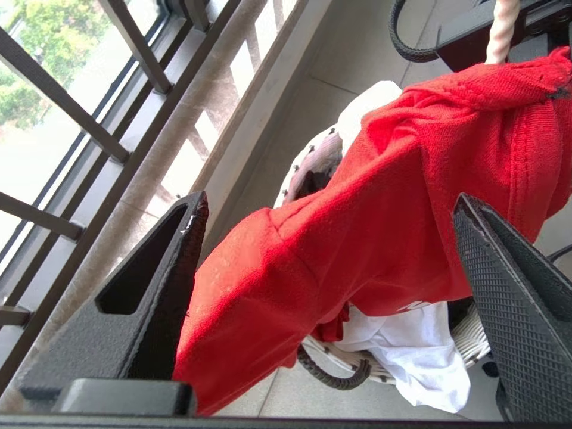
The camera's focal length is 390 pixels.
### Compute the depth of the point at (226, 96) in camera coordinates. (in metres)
0.683 metres

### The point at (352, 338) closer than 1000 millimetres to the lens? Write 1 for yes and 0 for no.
1

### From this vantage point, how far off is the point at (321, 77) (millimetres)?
1019 millimetres

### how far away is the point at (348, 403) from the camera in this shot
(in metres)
0.785 metres

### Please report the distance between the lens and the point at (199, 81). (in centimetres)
69.4 centimetres

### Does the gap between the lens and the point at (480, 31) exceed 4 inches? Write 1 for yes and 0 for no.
1

